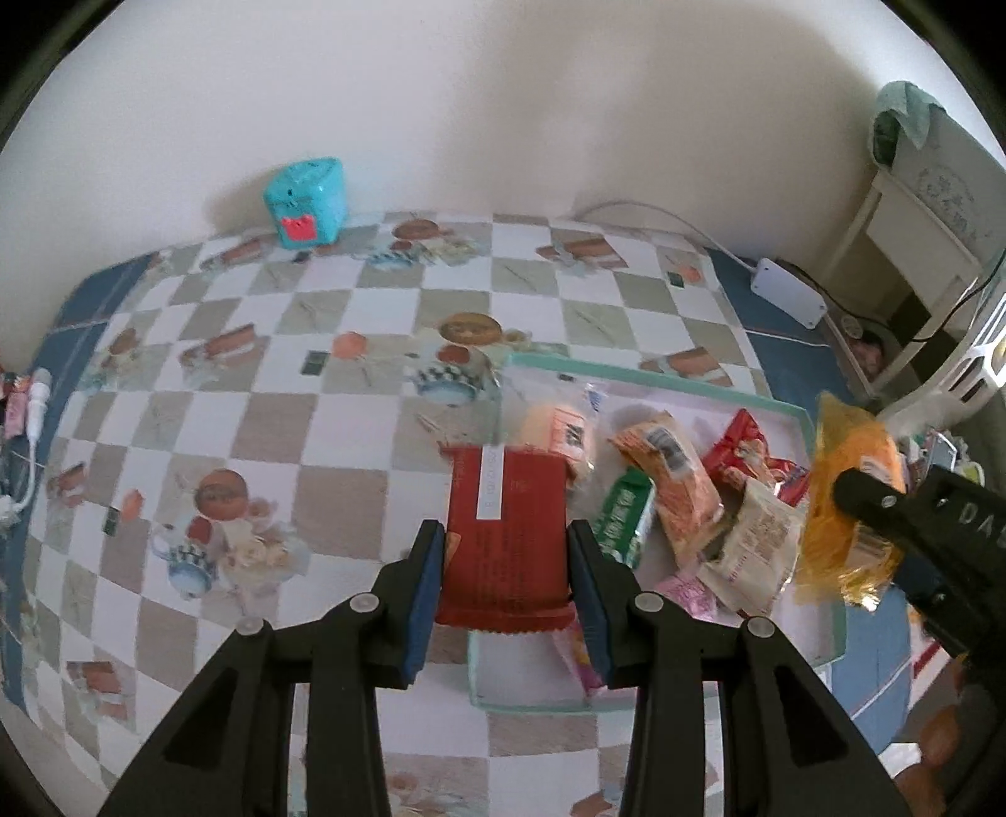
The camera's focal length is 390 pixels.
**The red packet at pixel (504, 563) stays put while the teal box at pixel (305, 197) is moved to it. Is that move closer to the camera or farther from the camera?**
Closer

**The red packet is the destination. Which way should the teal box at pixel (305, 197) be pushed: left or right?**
Right

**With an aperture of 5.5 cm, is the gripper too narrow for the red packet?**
No

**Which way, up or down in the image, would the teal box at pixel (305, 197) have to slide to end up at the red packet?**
Down

